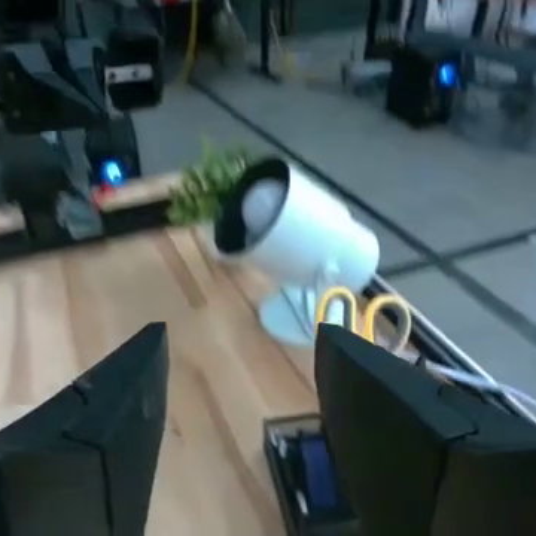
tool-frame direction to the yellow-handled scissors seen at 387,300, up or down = Down.
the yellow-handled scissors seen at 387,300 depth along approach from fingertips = 250 mm.
